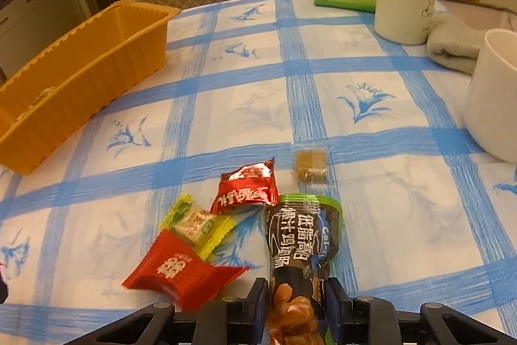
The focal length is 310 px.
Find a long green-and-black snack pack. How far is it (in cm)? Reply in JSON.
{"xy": [303, 238], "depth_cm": 15.0}
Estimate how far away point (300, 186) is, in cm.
21.1
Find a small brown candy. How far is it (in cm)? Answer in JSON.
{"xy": [310, 166], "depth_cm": 20.6}
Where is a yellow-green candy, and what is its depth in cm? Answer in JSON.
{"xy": [198, 225], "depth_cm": 18.9}
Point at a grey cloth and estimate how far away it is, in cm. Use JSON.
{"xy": [451, 45], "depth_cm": 26.2}
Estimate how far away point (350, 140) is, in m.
0.231
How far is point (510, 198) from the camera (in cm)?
19.4
